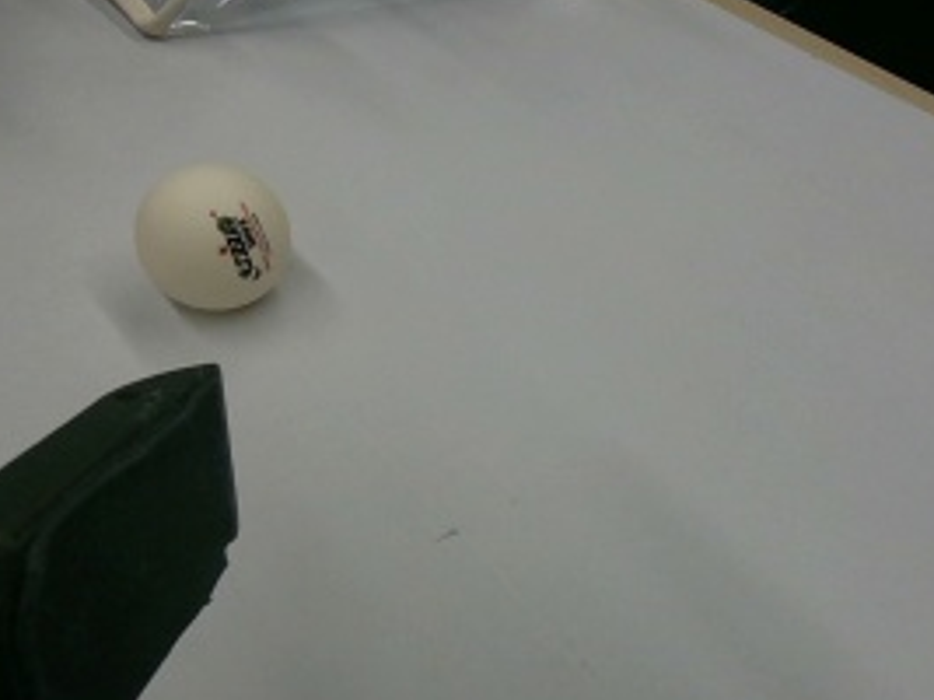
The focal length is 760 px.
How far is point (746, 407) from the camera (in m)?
0.226
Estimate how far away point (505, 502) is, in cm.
18.7
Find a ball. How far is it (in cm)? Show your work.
Location: (215, 236)
Edges: (144, 272), (281, 203)
Size in the image = sqrt((281 - 144)**2 + (272 - 203)**2) = 153 px
Physical size ~ 3.9 cm
Depth = focal length * physical size / size in the image = 760 * 3.9 / 153 = 19.4 cm
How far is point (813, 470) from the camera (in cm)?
21.3
